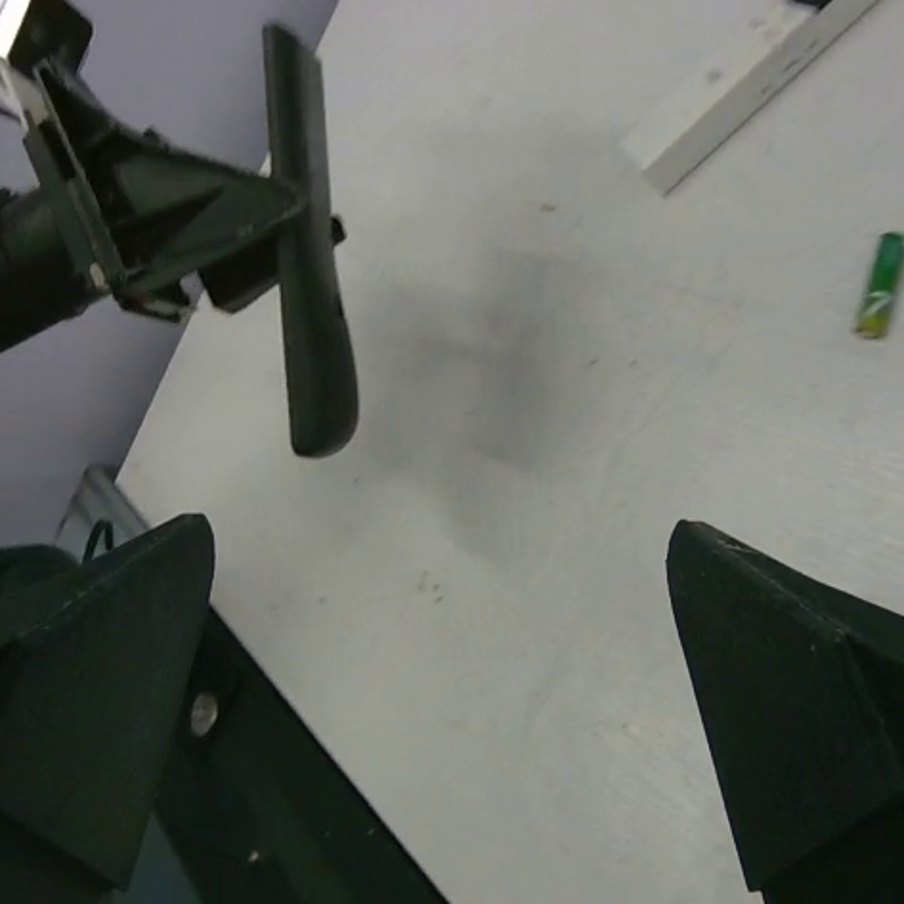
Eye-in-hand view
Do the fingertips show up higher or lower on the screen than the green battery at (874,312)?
lower
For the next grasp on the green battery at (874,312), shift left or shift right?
right
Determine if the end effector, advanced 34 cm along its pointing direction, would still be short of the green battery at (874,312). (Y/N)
N
